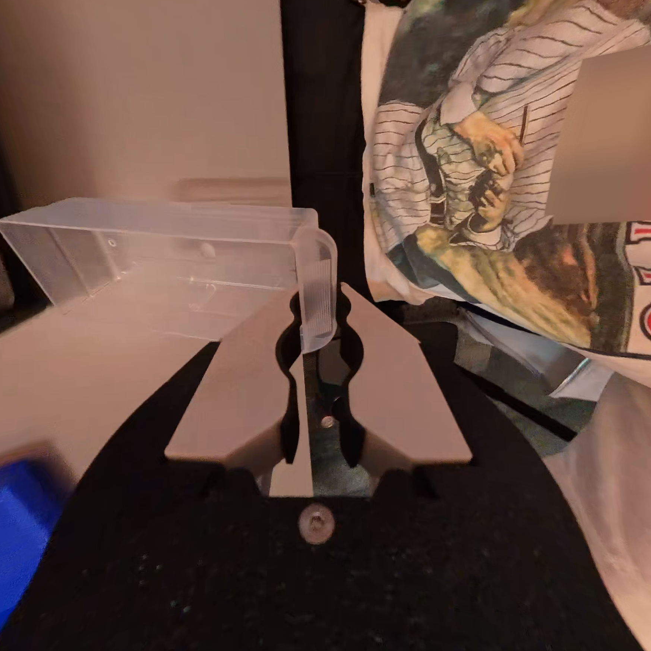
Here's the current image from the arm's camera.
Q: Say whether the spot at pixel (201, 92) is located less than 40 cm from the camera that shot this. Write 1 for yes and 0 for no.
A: 1
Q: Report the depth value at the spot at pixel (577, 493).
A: 29 cm
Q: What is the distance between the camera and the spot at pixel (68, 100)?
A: 23 cm
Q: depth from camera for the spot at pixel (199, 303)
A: 17 cm
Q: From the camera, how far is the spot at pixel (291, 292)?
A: 12 cm
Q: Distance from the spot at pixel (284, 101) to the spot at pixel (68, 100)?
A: 18 cm
